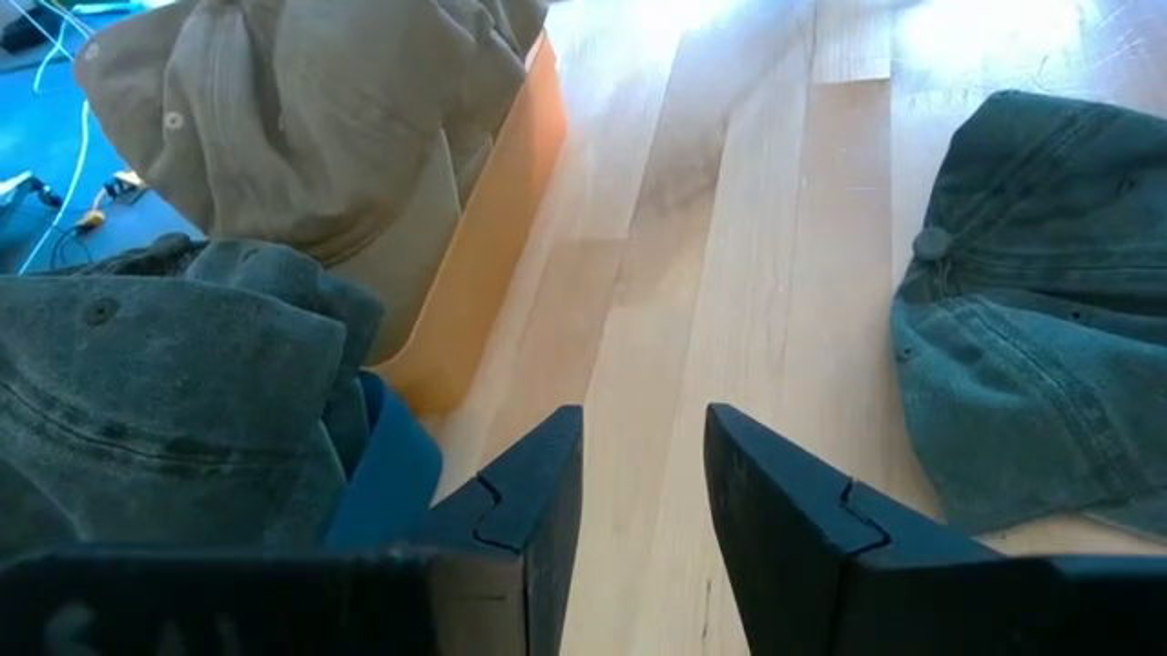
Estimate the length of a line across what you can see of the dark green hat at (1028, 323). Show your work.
True span ≈ 16.9 cm
Opposite edges: (1028, 93), (1028, 520)
Apparent span = 520 - 93 = 427 px
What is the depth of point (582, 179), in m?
0.386
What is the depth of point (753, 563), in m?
0.085
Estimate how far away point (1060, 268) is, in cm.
23.2
